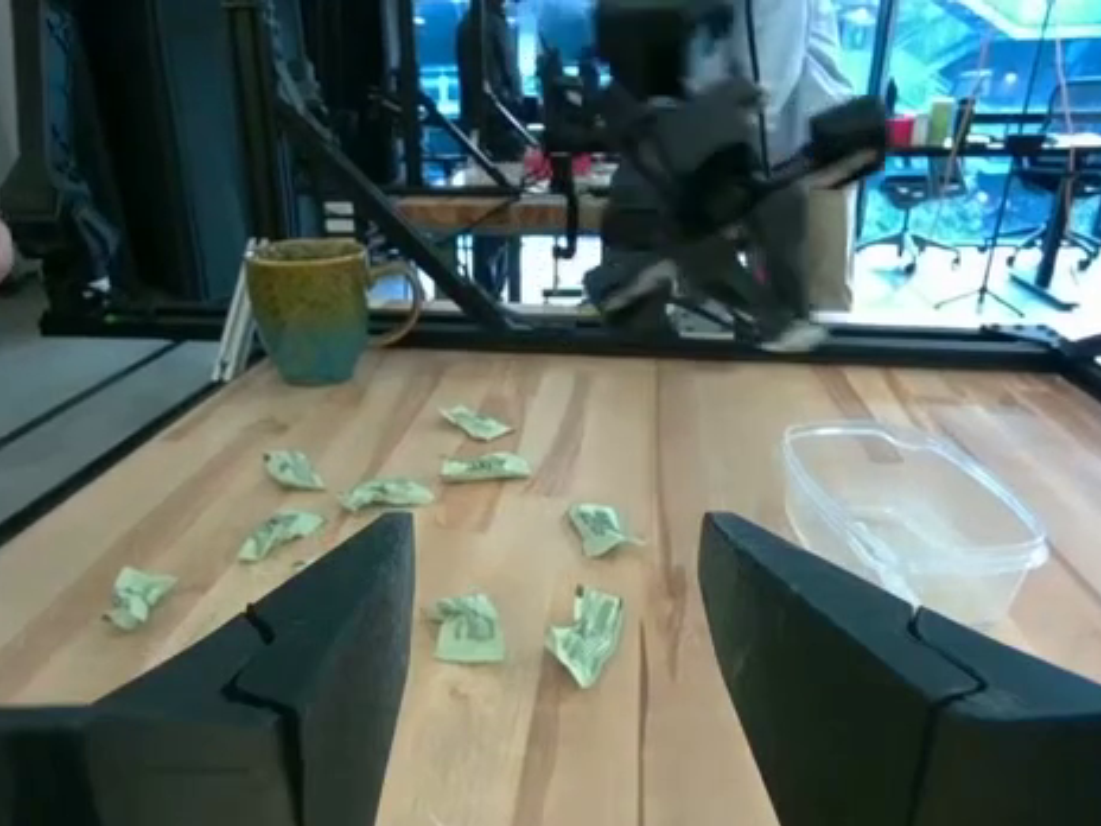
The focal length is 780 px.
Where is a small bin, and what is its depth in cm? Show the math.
Pixel: (902, 511)
Endpoints: (784, 447), (1026, 572)
Apparent size = √((1026 - 784)² + (572 - 447)²) = 272 px
Physical size ≈ 14.2 cm
Depth = focal length · physical size / apparent size = 780 · 14.2 / 272 = 40.7 cm
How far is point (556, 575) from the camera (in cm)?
40.7
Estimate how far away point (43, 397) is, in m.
2.848
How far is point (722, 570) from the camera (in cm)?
9.8
